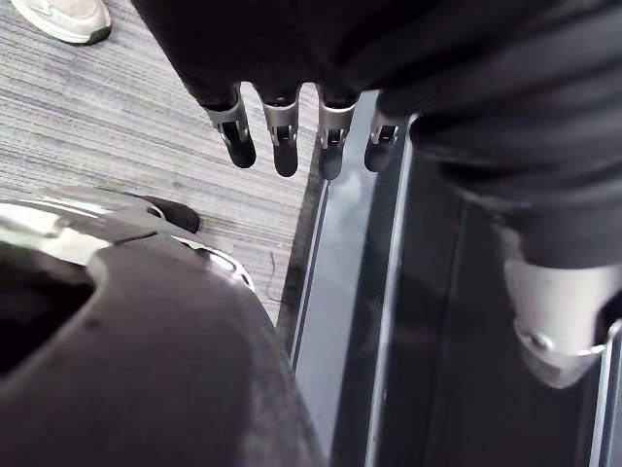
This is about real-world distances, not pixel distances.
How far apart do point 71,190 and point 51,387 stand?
1.920 ft

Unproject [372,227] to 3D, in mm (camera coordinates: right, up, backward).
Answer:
(107, 32, -596)

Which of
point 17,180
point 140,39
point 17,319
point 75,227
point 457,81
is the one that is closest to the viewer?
point 457,81

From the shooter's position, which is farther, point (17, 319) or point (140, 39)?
point (140, 39)

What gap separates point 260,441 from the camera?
0.080m

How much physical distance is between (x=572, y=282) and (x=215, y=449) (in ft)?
0.322

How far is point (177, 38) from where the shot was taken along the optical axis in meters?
0.069

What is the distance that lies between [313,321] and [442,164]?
0.488 meters

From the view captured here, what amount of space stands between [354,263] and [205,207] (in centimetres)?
31.7

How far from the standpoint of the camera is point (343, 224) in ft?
1.869

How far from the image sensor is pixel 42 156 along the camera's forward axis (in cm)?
48.4

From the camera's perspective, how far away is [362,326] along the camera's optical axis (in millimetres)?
581

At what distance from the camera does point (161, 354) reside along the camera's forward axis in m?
0.082

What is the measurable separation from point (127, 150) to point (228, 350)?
22.72 inches

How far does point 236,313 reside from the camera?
0.415 ft

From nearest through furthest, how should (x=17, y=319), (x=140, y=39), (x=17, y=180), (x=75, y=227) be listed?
1. (x=17, y=319)
2. (x=75, y=227)
3. (x=17, y=180)
4. (x=140, y=39)

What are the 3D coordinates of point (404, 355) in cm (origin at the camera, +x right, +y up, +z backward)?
(18.0, -23.7, -62.3)

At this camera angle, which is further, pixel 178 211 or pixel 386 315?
pixel 386 315

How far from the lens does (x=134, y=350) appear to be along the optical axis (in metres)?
0.080

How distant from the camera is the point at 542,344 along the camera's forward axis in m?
0.094

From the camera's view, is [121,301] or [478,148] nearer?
[478,148]

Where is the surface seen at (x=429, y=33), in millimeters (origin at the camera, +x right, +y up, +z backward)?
(20, 38, -53)
